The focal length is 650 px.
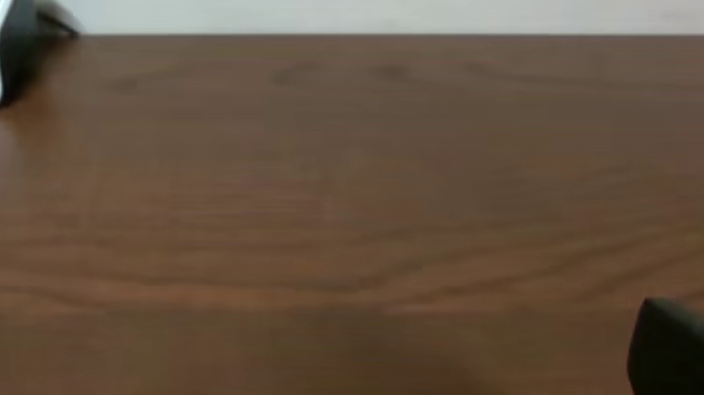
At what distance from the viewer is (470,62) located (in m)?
0.566

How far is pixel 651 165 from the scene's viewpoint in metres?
0.449

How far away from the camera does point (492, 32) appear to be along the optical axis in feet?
2.028

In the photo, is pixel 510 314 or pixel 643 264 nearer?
pixel 510 314

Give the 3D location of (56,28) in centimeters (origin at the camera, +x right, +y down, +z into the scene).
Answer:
(-27.8, -15.8, 56.8)

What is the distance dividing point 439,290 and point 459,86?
0.769 ft

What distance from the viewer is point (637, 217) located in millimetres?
401

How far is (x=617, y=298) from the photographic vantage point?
345mm

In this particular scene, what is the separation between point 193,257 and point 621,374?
0.214 m

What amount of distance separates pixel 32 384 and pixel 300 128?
0.812ft

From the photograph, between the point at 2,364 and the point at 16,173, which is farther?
the point at 16,173

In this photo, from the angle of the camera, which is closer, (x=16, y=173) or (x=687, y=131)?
(x=16, y=173)

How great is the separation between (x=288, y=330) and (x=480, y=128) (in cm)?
23.4

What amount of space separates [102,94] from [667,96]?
450 mm

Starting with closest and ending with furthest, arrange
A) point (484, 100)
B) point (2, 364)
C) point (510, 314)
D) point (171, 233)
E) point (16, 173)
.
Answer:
point (2, 364) → point (510, 314) → point (171, 233) → point (16, 173) → point (484, 100)

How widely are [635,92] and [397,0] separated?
0.216 meters

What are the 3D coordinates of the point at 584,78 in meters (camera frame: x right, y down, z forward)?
(0.193, -0.101, 0.552)

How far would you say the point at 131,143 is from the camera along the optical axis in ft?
1.412

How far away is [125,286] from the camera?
1.068ft

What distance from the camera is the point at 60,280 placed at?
0.326 metres

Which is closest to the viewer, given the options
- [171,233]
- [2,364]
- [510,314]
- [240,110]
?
[2,364]

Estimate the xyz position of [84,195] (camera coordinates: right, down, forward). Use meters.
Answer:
(-0.165, -0.001, 0.383)

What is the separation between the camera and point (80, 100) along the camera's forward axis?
47.5 cm
